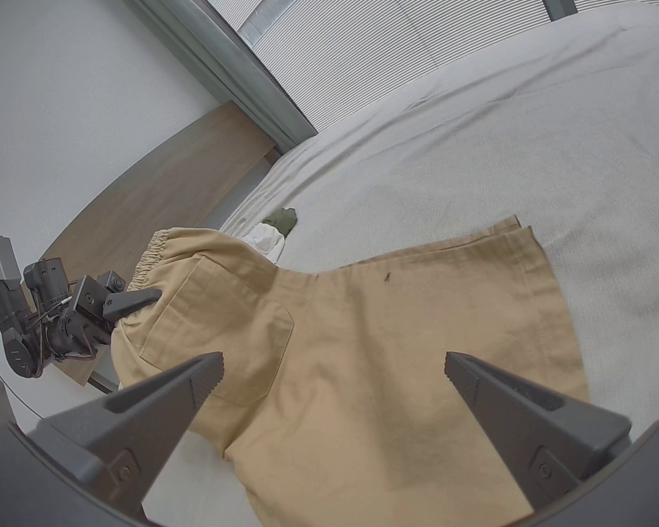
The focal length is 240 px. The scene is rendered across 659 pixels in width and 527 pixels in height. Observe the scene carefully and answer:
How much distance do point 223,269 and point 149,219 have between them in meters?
0.85

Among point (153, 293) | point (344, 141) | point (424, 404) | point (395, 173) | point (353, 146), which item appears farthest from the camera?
point (344, 141)

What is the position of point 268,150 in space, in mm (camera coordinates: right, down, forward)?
(-362, -655, 1277)

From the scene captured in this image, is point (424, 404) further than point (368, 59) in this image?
No

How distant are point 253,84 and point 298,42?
0.32 m

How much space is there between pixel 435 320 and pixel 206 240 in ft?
0.80

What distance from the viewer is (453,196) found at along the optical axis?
0.24m

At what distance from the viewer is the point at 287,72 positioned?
1017mm

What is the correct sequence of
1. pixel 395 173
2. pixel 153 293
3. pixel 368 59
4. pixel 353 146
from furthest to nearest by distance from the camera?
pixel 368 59 → pixel 353 146 → pixel 395 173 → pixel 153 293

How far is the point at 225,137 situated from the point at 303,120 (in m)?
0.43

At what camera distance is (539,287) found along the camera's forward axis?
0.13m

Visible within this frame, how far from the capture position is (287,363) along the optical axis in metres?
0.25

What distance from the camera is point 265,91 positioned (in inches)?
40.78

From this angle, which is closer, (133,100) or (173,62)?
(133,100)

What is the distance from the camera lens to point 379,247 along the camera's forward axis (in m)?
0.28

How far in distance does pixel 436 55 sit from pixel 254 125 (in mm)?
1033

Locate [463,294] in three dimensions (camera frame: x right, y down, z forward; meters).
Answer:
(0.105, 0.026, 0.173)

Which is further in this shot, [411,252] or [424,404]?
[411,252]

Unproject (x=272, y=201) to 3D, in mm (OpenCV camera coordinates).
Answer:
(-180, -191, 723)

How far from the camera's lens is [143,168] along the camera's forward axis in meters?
0.81

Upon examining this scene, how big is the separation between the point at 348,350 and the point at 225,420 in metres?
0.14

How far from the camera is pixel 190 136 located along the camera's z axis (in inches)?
38.06

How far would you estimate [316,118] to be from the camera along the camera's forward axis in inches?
46.53
